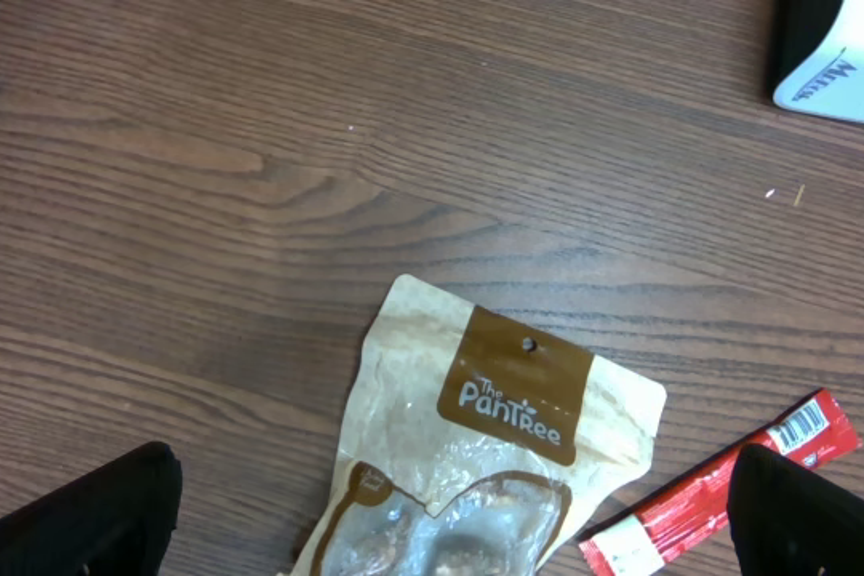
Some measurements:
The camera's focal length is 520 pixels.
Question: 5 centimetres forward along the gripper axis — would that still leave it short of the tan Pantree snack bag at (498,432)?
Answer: Yep

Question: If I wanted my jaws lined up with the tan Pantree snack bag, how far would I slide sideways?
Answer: Right: 2.4 centimetres

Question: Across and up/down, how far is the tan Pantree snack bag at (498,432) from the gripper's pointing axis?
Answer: Right: 2.4 centimetres, down: 9.6 centimetres

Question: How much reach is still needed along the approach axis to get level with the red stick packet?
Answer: About 11.6 centimetres

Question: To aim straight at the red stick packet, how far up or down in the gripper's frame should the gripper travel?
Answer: Down: 15.2 centimetres

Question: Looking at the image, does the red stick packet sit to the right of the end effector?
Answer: Yep

